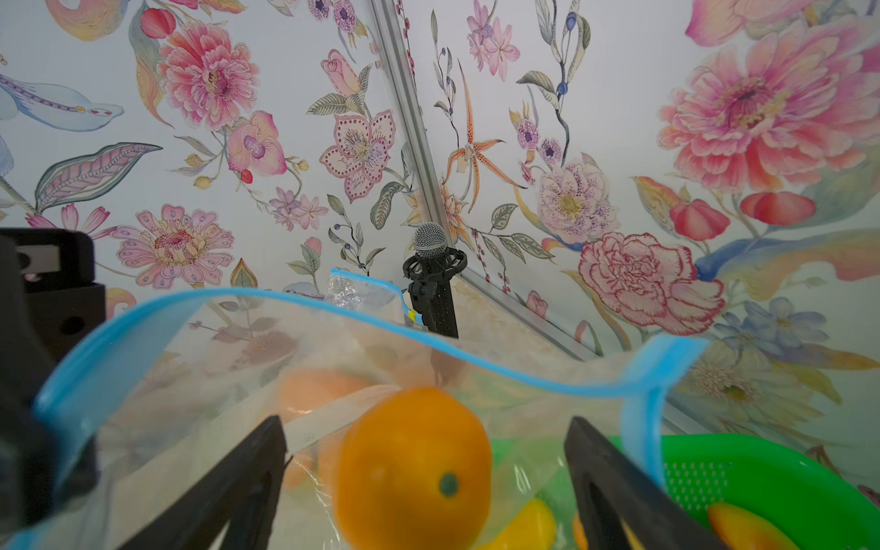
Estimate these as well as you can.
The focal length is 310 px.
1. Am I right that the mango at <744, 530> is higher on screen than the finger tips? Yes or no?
No.
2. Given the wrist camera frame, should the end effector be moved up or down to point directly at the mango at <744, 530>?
Down, in its own frame.
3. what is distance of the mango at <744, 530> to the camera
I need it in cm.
That's 26.1 centimeters.
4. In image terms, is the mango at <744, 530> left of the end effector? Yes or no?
no
